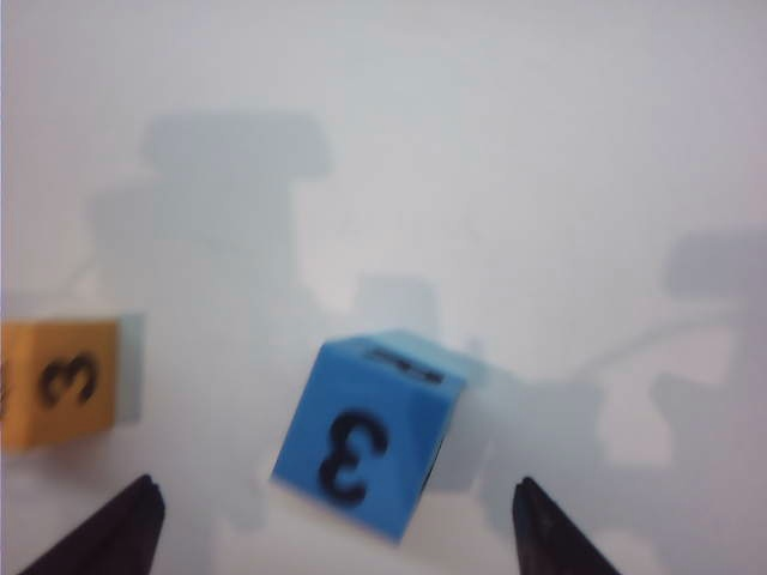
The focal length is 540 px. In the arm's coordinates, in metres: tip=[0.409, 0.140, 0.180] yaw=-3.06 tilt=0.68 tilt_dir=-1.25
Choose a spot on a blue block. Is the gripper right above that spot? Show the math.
Blue block: at (374, 412)
Where the gripper would land: (416, 425)
Offset right in the picture: about -0.015 m
Offset up in the picture: about 0.003 m
Picture right, in the arm's axes = (cos(yaw), sin(yaw)) = (cos(-3.06), sin(-3.06)) = (-0.997, -0.082)
Picture up, in the arm's axes = (-sin(yaw), cos(yaw)) = (0.082, -0.997)
Move = offset right * picture right + offset up * picture up = -0.015 * (-0.997, -0.082) + 0.003 * (0.082, -0.997) = (0.015, -0.002) m
New position = tip + move = (0.409, 0.140) + (0.015, -0.002) = (0.424, 0.138) m
Distance to move = sqrt(0.015^2 + (-0.002)^2) = 0.015 m
Lined up (within 0.02 m)? 0.015 < 0.02, so yes
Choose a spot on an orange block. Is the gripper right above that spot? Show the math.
Orange block: at (60, 364)
Where the gripper would land: (416, 425)
Offset right in the picture: about -0.158 m
Offset up in the picture: about 0.015 m
Picture right, in the arm's axes = (cos(yaw), sin(yaw)) = (cos(-3.06), sin(-3.06)) = (-0.997, -0.082)
Picture up, in the arm's axes = (-sin(yaw), cos(yaw)) = (0.082, -0.997)
Move = offset right * picture right + offset up * picture up = -0.158 * (-0.997, -0.082) + 0.015 * (0.082, -0.997) = (0.159, -0.002) m
New position = tip + move = (0.409, 0.140) + (0.159, -0.002) = (0.568, 0.138) m
Distance to move = sqrt(0.159^2 + (-0.002)^2) = 0.159 m
Lined up (within 0.02 m)? 0.159 >= 0.02, so no
